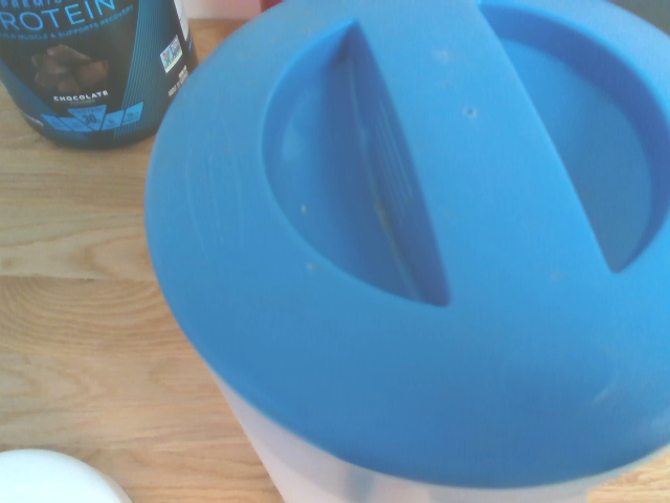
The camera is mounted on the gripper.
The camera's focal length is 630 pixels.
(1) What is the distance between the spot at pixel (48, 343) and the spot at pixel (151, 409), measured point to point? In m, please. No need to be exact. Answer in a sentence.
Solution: The straight-line distance between the spot at pixel (48, 343) and the spot at pixel (151, 409) is 0.07 metres.
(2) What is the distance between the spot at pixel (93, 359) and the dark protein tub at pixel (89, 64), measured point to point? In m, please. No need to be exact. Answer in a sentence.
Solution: The straight-line distance between the spot at pixel (93, 359) and the dark protein tub at pixel (89, 64) is 0.17 metres.
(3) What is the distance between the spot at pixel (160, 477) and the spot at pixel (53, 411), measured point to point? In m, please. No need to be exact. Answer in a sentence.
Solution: The straight-line distance between the spot at pixel (160, 477) and the spot at pixel (53, 411) is 0.07 metres.
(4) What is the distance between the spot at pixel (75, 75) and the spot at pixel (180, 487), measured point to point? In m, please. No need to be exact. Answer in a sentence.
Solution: The straight-line distance between the spot at pixel (75, 75) and the spot at pixel (180, 487) is 0.24 metres.
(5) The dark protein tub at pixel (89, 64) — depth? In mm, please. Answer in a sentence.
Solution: From the lens, the dark protein tub at pixel (89, 64) is about 374 millimetres away.
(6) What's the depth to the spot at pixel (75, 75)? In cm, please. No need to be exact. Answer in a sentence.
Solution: From the lens, the spot at pixel (75, 75) is about 38 centimetres away.
